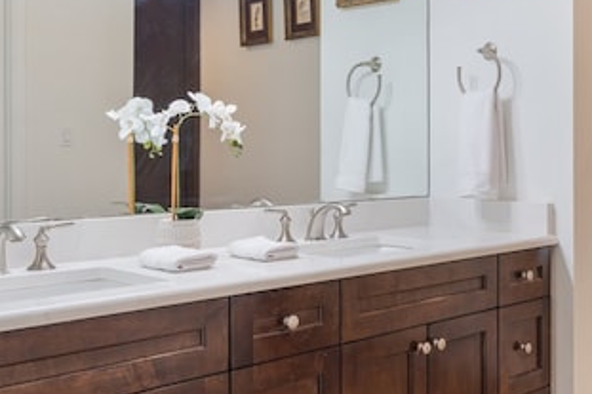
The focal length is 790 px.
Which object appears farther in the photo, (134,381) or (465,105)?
(465,105)

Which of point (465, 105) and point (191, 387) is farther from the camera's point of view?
point (465, 105)

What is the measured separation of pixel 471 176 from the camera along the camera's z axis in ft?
7.92

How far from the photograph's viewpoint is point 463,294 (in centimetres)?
213

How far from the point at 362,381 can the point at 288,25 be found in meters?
1.16

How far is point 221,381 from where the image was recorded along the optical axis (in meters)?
1.65

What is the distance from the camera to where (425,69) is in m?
2.72

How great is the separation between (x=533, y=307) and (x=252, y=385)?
3.34 ft

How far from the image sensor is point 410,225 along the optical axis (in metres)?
2.73

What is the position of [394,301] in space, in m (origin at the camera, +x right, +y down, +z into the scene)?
(0.25, 0.26, 1.96)

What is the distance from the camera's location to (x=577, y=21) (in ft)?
7.46

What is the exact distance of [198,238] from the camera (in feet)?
7.02

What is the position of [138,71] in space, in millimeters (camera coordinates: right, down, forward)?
(-411, -335, 2181)

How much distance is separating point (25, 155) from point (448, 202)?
135cm

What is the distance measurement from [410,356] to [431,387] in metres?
0.12

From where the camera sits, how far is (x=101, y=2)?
7.00 ft

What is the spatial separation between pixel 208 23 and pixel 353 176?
690 millimetres

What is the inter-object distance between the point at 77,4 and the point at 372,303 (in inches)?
41.6

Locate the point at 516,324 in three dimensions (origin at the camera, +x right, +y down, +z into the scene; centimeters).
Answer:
(65, 38, 228)

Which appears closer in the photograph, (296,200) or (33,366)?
(33,366)

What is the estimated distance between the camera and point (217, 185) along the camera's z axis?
7.57 ft

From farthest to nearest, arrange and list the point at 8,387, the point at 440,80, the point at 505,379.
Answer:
the point at 440,80 > the point at 505,379 > the point at 8,387

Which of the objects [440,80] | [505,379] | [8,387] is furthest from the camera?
[440,80]
